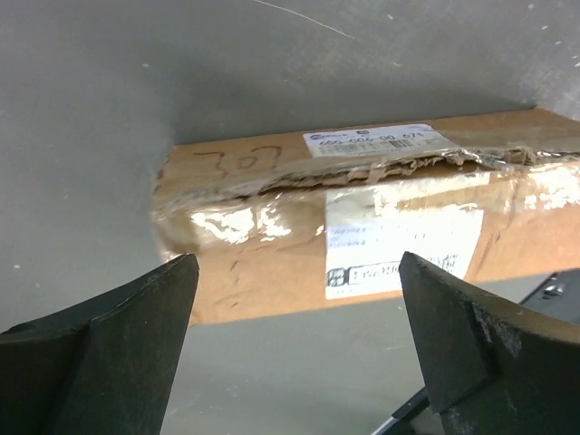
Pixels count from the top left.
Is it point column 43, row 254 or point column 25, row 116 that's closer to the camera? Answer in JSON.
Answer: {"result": "point column 25, row 116"}
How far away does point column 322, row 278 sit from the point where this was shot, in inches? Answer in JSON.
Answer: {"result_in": 6.9}
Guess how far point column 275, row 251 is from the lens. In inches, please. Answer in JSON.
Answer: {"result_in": 6.4}
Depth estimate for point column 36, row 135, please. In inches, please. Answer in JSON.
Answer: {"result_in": 7.8}
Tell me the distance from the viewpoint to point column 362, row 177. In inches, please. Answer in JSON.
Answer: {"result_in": 6.1}
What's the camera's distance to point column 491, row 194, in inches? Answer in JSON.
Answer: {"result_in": 6.4}
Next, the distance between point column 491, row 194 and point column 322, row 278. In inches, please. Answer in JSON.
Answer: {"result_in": 3.5}
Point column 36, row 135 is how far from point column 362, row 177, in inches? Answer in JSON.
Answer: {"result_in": 7.2}
